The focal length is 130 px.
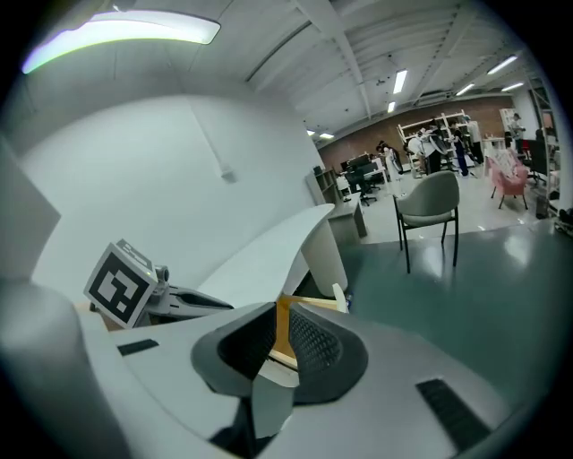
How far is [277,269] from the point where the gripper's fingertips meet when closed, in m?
0.397

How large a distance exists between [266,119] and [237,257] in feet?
5.368

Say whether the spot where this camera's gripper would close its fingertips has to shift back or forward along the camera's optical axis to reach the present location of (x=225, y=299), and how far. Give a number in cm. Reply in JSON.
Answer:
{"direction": "forward", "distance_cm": 34.3}

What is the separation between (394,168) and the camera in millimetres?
3852

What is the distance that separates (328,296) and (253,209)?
3.283 feet

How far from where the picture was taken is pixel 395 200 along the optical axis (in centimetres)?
89.1

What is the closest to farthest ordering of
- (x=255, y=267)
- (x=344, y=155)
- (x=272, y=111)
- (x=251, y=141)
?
(x=255, y=267)
(x=251, y=141)
(x=272, y=111)
(x=344, y=155)

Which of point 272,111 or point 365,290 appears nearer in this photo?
point 365,290

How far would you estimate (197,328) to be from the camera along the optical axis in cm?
5.9

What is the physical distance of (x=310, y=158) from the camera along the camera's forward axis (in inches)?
76.64

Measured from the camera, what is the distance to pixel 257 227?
111.0cm

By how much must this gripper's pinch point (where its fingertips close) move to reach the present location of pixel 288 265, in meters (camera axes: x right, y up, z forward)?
(0.026, -0.052, 0.377)

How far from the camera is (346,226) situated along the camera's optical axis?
5.540 ft

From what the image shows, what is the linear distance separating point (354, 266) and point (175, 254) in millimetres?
1558

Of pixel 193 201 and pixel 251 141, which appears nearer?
pixel 193 201

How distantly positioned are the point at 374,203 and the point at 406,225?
2864mm

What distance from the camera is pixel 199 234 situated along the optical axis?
2.568ft

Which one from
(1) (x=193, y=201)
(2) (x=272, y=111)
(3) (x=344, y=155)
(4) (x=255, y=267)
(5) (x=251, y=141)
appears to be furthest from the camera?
(3) (x=344, y=155)

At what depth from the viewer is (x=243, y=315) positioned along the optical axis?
7.9 cm

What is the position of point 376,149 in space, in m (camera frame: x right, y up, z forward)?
(3.697, 3.466, 4.247)

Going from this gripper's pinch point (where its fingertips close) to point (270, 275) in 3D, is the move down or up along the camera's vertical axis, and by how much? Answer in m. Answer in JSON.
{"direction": "down", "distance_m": 0.087}

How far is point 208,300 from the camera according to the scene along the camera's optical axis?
0.196m

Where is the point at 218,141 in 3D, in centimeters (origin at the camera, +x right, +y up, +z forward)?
(-52.4, 77.6, 91.6)

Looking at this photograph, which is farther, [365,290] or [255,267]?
[365,290]

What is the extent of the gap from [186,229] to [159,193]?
0.280 metres

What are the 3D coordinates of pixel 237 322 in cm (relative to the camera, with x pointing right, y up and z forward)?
(-2.6, -4.9, 6.8)

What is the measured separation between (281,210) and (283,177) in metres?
0.388
